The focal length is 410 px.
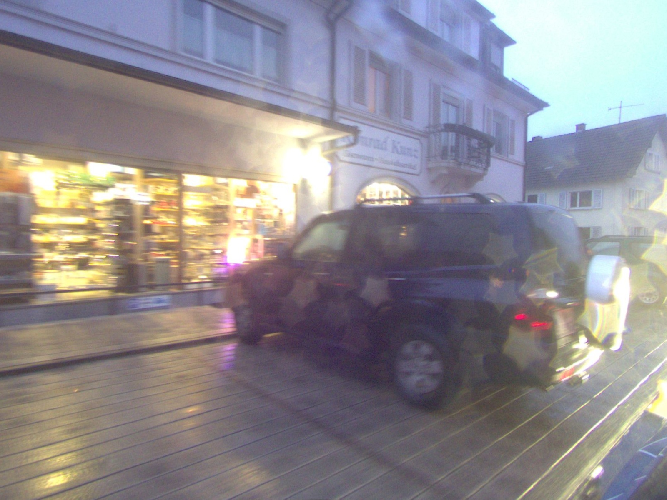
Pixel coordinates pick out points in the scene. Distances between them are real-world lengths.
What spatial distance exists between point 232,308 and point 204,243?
357 centimetres

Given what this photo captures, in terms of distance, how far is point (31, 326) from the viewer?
5.77 meters

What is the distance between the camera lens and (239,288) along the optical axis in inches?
230

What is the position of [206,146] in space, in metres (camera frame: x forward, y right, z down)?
(7.92, -2.46, -1.93)

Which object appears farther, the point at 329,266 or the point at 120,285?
the point at 120,285

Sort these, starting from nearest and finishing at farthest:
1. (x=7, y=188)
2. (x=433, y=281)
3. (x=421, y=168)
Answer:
(x=433, y=281) → (x=7, y=188) → (x=421, y=168)

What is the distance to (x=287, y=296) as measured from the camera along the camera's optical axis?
4956 millimetres

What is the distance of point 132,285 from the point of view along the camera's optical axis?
6868mm

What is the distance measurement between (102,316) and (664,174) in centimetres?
3687

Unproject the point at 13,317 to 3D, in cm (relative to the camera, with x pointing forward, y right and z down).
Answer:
(580, -459, 93)

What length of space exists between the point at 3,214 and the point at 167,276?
263 cm

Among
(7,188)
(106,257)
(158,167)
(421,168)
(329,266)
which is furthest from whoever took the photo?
(421,168)

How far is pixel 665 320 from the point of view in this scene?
8.28 meters

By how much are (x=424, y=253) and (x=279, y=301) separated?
83.5 inches

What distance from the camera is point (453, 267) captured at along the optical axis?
353cm

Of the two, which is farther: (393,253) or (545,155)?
(545,155)

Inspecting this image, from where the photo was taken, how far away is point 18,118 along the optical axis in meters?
5.84

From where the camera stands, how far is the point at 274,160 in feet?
29.7

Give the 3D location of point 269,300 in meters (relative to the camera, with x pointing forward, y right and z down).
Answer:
(5.27, -0.81, 0.62)

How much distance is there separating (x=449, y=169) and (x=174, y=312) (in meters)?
9.41

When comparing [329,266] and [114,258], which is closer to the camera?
[329,266]

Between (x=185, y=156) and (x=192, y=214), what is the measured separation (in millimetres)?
2002

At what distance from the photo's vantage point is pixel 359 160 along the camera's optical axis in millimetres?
10917
